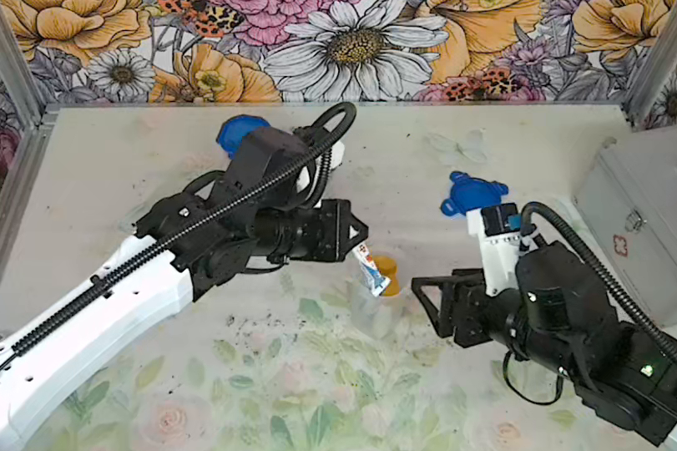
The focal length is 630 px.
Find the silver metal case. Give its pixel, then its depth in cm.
(674, 196), 93.5 cm
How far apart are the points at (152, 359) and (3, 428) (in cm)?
51.3
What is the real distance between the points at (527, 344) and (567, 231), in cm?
15.0
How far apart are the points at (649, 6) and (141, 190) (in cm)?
94.2
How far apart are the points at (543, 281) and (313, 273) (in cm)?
50.7
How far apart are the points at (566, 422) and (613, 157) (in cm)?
39.0
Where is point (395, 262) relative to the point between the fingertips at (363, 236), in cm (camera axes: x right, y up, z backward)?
5.4, -5.0, -12.6
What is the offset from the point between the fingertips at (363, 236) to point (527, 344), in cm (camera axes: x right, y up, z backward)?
14.5, -8.7, 14.3
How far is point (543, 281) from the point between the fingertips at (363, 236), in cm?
24.5
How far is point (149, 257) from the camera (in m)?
0.492
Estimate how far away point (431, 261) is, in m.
1.016
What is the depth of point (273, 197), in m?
0.591
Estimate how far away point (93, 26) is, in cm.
113.4
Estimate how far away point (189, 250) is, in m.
0.518
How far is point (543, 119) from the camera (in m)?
1.255
